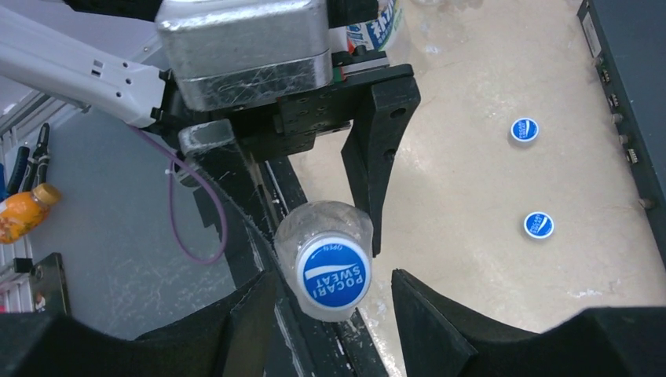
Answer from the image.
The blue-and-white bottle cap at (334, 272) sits 1.6cm from the gripper's fingertips.
